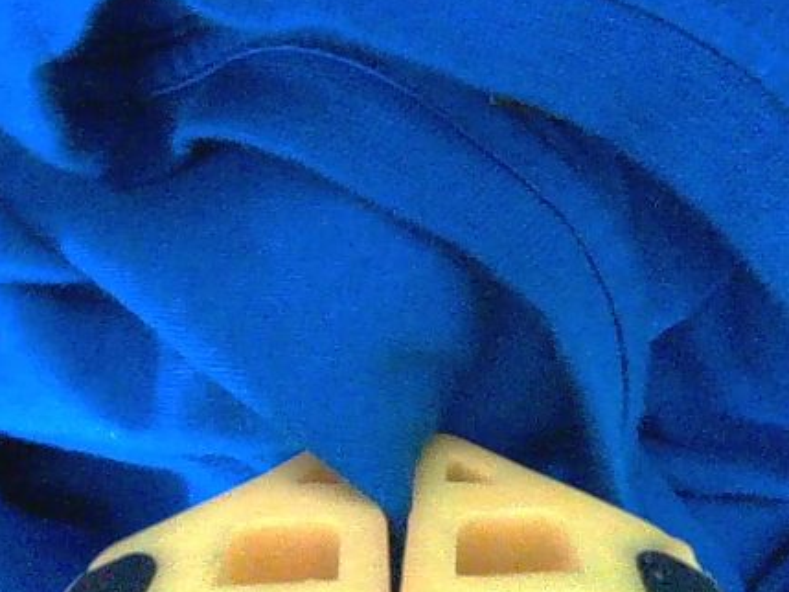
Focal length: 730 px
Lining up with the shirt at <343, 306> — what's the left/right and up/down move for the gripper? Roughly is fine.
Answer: 5 mm to the left and 26 mm up
